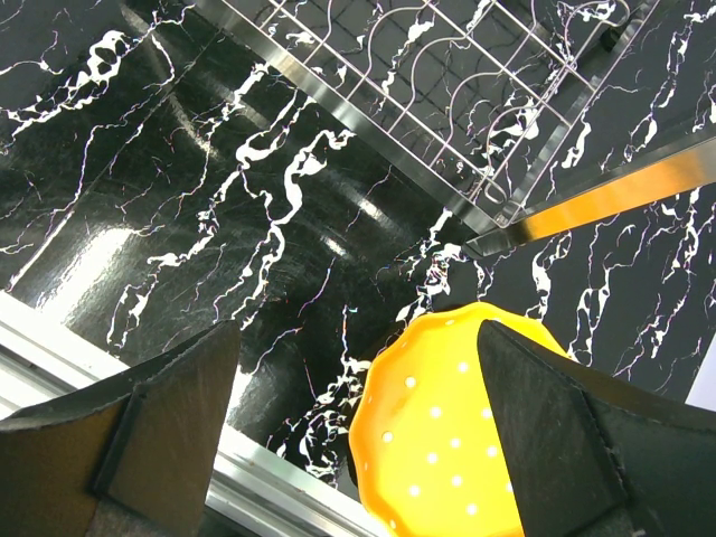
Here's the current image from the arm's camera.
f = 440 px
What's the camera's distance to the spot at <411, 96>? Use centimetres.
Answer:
Approximately 37.1 cm.
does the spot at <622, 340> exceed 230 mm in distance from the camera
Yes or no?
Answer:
Yes.
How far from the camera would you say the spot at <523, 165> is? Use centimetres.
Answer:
It's about 38.5 cm away.
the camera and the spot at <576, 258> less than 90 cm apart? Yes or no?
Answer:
Yes.
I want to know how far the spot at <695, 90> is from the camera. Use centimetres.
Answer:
That's 43.0 cm.
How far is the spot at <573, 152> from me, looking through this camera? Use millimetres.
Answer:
Close to 396 mm.
